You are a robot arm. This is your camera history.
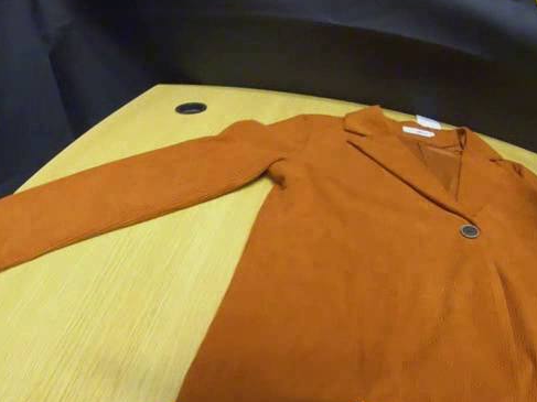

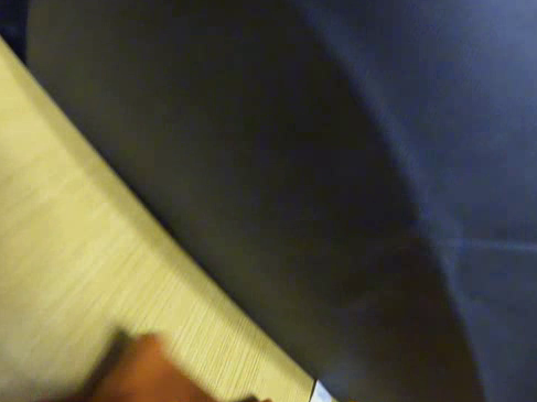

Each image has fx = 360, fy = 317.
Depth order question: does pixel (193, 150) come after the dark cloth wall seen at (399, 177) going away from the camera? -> yes
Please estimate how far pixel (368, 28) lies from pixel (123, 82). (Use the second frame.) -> 5.0 inches
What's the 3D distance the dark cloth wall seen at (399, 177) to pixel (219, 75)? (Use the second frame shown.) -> 3.8 inches
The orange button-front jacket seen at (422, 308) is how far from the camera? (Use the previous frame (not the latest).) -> 10.2 inches
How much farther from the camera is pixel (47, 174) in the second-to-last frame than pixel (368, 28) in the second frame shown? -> 11.4 inches
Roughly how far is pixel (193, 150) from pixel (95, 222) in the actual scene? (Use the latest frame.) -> 3.2 inches
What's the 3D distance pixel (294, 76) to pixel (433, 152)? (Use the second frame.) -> 2.6 inches
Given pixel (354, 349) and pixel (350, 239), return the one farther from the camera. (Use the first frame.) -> pixel (350, 239)
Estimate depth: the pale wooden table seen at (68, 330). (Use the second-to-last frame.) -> 8.7 inches
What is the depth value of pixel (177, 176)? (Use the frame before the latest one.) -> 15.6 inches
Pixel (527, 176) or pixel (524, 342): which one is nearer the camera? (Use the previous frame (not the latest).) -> pixel (524, 342)
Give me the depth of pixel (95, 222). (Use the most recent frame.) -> 8.0 inches
